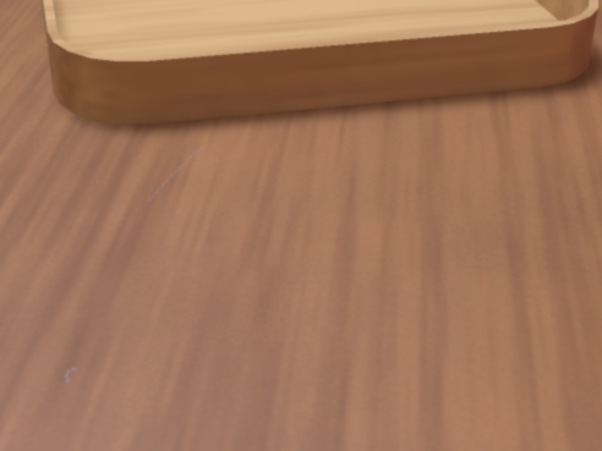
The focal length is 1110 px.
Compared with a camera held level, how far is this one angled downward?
33°
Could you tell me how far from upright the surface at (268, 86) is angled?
0°
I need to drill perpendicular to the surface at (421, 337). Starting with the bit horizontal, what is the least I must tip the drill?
90°
